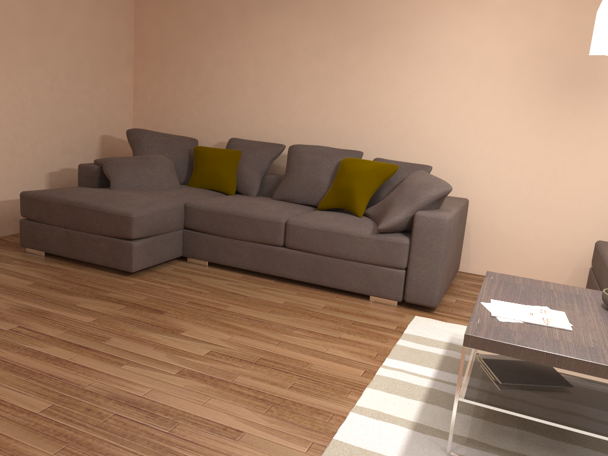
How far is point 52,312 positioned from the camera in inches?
135

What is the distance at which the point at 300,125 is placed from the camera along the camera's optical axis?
5.67m

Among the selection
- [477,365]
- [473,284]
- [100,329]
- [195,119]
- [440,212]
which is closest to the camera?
[477,365]

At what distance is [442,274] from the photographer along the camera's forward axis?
12.7ft

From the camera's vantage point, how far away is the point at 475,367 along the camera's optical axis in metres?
2.50

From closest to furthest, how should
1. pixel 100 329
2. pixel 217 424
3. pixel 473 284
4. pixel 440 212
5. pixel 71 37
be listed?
pixel 217 424 → pixel 100 329 → pixel 440 212 → pixel 473 284 → pixel 71 37

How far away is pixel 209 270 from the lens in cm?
459

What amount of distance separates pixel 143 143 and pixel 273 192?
1446mm

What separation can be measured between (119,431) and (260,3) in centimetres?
472

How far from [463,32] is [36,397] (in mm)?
4479

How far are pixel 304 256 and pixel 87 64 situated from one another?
11.3 ft

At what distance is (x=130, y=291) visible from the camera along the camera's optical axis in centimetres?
393

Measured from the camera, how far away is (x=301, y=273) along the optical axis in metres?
4.31

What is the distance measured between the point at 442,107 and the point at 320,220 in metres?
1.79

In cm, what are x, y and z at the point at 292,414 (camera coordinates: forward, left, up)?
(247, 5, -88)

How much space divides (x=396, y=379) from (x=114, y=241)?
2.52m

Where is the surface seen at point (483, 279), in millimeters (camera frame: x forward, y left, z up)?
(4993, -1698, -493)

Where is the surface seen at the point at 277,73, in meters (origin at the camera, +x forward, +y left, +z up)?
(5.68, 0.28, 1.67)

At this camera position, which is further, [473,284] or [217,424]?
[473,284]

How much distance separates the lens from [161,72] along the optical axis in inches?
247

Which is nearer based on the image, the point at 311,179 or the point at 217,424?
the point at 217,424

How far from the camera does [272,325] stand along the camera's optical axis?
3500mm

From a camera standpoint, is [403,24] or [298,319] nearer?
[298,319]
